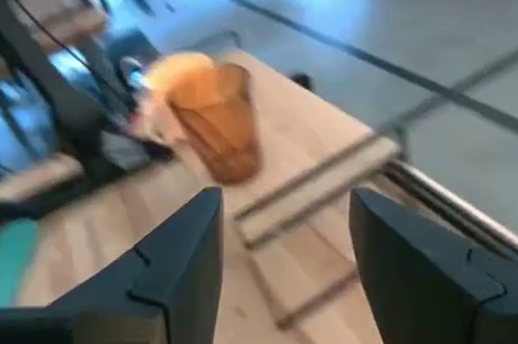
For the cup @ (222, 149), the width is 7.3cm.
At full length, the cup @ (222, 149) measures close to 12.7cm.
